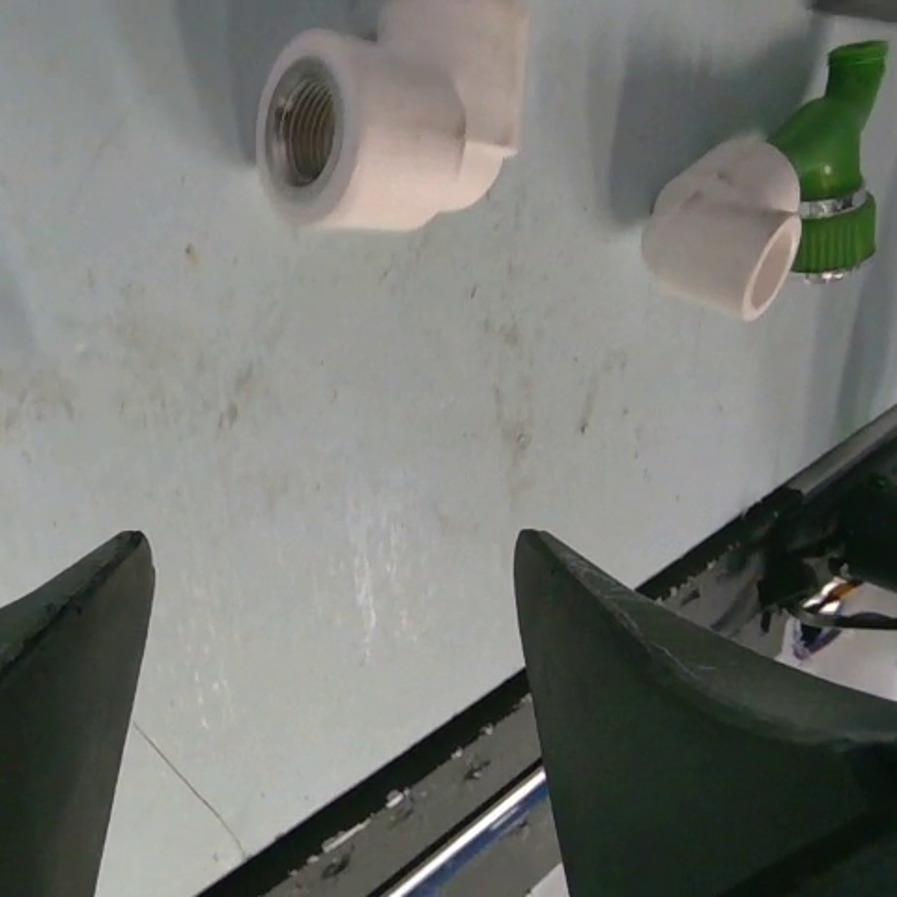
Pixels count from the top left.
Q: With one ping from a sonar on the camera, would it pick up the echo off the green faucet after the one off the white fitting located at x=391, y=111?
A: yes
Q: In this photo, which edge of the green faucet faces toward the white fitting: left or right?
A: left
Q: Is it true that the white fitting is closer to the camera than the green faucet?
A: yes
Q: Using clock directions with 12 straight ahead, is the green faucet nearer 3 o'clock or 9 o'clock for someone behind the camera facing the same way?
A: 3 o'clock
